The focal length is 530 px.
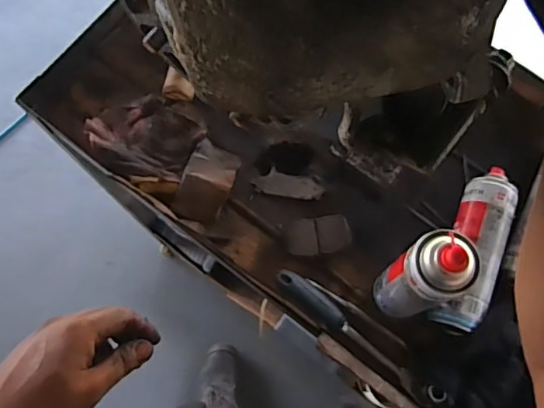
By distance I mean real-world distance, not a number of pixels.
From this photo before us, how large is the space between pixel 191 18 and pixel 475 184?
0.605 m

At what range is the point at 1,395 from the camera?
14.32 inches

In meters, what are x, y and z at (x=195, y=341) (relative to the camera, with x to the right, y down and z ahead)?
(-0.206, 0.370, 1.431)

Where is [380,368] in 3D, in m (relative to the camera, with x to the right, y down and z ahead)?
(0.131, 0.198, 0.640)

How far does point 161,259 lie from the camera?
144.9 cm

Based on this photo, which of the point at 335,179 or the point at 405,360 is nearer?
the point at 405,360

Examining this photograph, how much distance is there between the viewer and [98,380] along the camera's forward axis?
0.395 m

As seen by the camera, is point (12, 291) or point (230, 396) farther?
point (12, 291)

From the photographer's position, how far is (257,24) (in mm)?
146

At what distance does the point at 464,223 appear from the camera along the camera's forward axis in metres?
0.666

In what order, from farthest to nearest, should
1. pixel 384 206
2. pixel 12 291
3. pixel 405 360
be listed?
pixel 12 291 → pixel 384 206 → pixel 405 360

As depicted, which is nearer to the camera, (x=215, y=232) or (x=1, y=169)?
(x=215, y=232)

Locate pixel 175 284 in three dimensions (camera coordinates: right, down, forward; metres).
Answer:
(-0.258, 0.215, 1.428)

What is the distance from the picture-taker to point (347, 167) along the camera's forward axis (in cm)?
73.6

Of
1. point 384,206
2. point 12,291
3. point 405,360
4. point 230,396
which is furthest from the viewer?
point 12,291

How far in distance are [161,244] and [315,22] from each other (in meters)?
1.356

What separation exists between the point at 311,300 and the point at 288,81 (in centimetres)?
52.1

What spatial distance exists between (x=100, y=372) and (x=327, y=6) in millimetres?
346

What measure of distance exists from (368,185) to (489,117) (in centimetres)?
18.4

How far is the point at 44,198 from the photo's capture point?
1.568 meters

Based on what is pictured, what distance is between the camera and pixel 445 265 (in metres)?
0.482

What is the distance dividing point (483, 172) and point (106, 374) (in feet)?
1.752

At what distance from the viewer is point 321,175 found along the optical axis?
2.404ft
